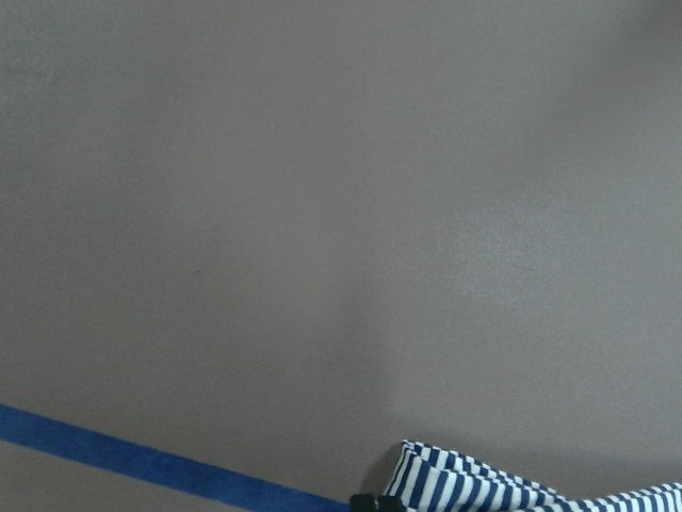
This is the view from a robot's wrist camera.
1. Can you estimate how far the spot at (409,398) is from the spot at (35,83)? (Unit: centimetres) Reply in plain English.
The distance separating the spot at (35,83) and the spot at (409,398) is roughly 18.6 cm.
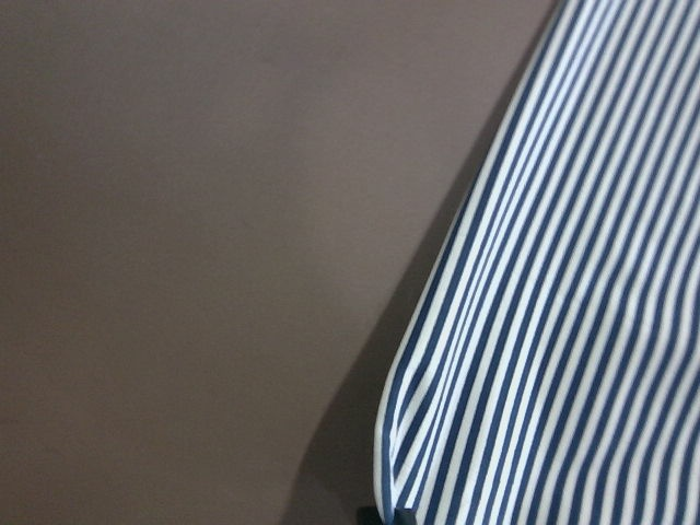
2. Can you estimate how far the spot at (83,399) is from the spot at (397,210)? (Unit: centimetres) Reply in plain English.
The distance separating the spot at (397,210) and the spot at (83,399) is roughly 13.9 cm.
